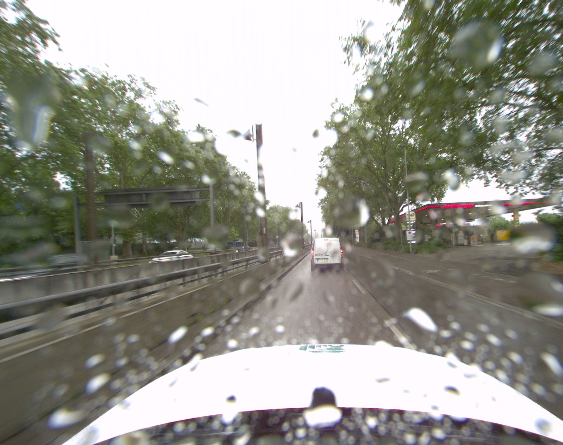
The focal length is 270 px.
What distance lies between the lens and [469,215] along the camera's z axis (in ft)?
148

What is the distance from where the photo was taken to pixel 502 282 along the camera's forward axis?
7911 millimetres

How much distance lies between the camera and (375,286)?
8875 mm

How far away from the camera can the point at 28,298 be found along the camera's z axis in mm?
10528

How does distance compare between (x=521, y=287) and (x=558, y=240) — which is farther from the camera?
(x=558, y=240)

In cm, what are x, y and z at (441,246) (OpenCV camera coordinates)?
(1611, 234, 2548)

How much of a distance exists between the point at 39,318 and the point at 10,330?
2.91 feet

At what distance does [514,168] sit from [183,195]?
1319 inches

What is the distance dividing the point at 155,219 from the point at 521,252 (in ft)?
158

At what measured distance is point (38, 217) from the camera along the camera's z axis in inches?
1789

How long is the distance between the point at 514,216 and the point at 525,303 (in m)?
40.6

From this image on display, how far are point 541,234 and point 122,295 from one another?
23.2 metres

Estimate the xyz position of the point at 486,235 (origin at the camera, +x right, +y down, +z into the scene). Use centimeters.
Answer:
(3524, 214, 4247)

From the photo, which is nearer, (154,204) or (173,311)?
(173,311)

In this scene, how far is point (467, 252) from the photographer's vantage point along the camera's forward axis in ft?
75.8

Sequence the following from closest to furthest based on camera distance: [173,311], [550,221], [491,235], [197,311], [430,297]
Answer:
1. [173,311]
2. [197,311]
3. [430,297]
4. [550,221]
5. [491,235]

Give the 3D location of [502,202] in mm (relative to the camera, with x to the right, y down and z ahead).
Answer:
(28730, -2634, 32145)

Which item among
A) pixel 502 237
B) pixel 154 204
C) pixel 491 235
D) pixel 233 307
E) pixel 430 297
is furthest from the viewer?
pixel 502 237

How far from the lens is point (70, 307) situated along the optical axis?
1197cm

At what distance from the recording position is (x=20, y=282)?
1040 centimetres

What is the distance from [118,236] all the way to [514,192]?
4505cm

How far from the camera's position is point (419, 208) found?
3760 cm

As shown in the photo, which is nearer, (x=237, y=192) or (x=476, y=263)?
(x=476, y=263)
